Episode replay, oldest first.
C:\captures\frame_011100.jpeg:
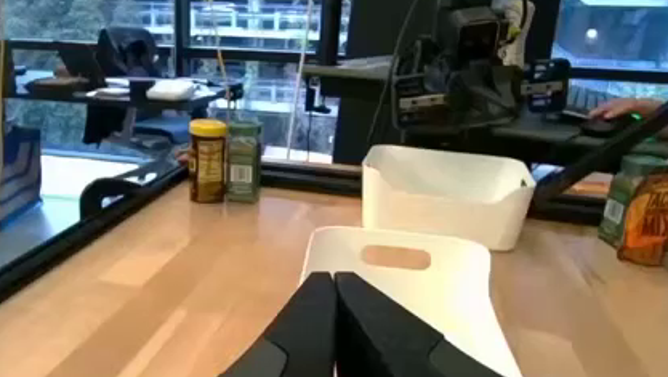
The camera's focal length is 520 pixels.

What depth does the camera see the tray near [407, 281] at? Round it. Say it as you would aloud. Forty-three centimetres
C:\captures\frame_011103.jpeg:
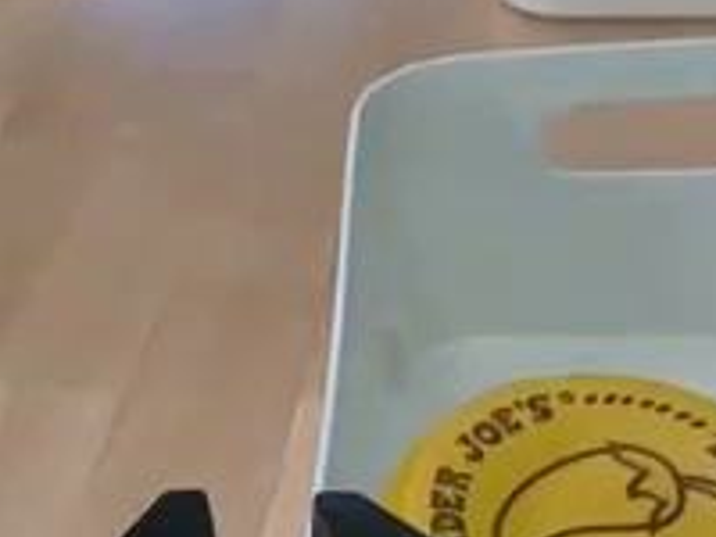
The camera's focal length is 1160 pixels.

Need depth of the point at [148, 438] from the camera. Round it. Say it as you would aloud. Thirty centimetres
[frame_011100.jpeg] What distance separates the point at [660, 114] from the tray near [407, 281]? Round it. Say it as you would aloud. Forty-six centimetres
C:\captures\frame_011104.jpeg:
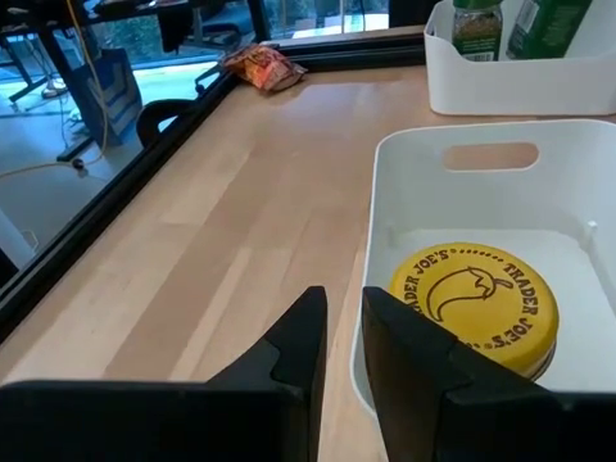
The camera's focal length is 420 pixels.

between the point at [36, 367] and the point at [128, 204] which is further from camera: The point at [128, 204]
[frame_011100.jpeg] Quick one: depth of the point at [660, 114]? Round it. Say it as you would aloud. Sixty-nine centimetres
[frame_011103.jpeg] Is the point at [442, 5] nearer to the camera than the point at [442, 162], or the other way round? The point at [442, 162]
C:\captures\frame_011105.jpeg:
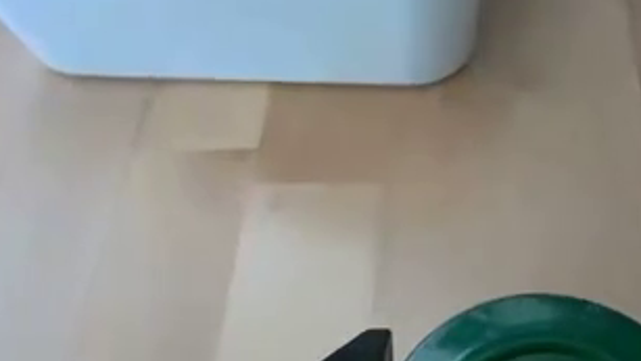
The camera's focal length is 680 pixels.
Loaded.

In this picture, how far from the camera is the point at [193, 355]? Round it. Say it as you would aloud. Twenty-one centimetres
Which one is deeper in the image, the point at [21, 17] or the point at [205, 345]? The point at [21, 17]
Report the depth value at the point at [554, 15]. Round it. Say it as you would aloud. Twenty-seven centimetres
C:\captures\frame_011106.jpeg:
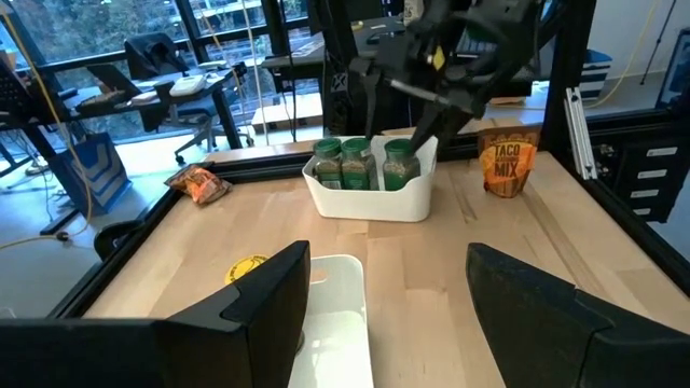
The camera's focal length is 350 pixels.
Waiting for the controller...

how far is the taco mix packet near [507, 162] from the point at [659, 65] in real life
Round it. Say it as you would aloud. Three hundred sixty-four centimetres
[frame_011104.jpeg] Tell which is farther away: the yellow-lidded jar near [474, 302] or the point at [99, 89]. The point at [99, 89]
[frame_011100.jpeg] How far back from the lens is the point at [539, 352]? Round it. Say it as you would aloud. Forty-three centimetres
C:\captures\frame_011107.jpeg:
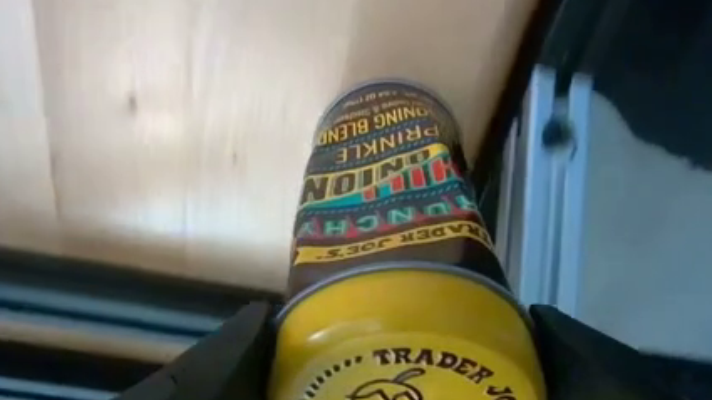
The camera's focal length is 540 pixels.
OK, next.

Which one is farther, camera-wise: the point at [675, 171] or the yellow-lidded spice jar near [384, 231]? The point at [675, 171]
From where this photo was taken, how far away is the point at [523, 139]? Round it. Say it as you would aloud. Seventeen centimetres
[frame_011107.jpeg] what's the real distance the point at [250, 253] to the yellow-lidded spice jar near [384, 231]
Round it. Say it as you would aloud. Twelve centimetres
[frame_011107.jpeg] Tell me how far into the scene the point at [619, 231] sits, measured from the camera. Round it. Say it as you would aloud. Twenty-one centimetres
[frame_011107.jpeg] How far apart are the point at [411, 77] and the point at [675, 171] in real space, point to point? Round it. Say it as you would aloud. Ten centimetres
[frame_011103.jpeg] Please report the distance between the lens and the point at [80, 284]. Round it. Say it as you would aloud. Thirty-six centimetres
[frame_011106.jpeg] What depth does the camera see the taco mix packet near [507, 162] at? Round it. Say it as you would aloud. Fifty centimetres
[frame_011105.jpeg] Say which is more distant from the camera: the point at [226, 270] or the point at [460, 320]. The point at [226, 270]
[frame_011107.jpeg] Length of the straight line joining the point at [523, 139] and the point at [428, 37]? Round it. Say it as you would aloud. Four centimetres
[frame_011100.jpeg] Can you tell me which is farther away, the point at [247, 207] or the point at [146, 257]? The point at [247, 207]
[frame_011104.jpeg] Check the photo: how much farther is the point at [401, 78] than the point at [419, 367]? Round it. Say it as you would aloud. Forty-seven centimetres
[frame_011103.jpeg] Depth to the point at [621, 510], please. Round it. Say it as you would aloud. Thirteen centimetres
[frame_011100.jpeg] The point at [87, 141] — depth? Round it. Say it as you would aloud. Two hundred ninety-eight centimetres
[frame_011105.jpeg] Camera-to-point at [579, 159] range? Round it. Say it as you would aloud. Twenty-three centimetres
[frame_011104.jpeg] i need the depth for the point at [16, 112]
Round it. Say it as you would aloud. Three hundred thirty-six centimetres
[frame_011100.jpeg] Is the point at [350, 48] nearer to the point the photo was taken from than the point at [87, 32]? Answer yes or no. Yes
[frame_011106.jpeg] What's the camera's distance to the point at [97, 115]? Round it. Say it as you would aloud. One hundred eighty-nine centimetres
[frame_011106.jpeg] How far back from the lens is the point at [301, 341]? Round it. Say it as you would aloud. Thirty-seven centimetres
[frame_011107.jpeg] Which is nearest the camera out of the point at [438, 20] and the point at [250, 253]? The point at [438, 20]
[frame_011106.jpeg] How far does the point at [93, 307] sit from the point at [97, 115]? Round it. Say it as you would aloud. One hundred eighty-four centimetres
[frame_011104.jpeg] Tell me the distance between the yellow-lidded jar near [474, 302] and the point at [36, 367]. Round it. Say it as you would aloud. Twenty-nine centimetres
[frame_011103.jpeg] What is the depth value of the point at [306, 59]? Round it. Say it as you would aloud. Forty-six centimetres
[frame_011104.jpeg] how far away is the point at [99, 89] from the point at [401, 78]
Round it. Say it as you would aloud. Two hundred thirty-five centimetres
